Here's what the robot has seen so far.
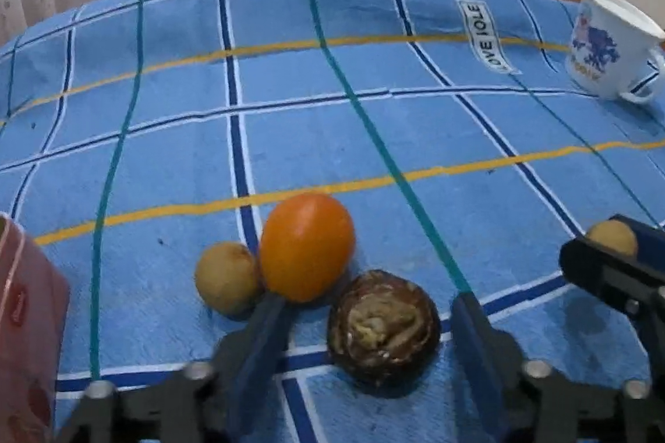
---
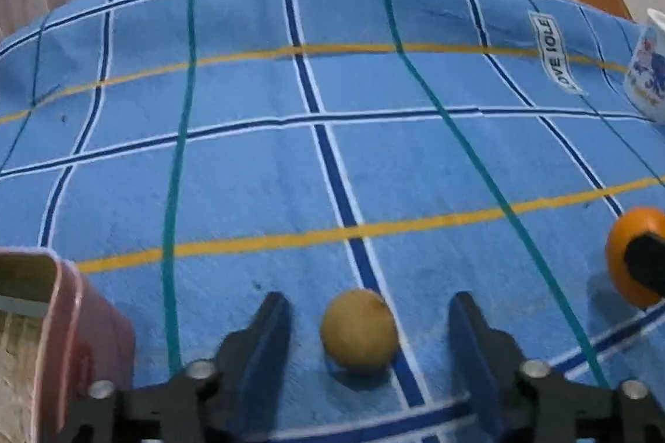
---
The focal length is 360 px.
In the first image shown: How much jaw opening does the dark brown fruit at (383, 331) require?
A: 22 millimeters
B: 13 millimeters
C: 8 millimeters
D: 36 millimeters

D

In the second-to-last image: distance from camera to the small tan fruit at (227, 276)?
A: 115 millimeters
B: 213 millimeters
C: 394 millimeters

A

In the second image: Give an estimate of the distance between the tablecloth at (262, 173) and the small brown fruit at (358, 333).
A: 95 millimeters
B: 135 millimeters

A

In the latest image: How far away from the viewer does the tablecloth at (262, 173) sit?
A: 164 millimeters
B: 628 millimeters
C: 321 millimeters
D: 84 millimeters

A

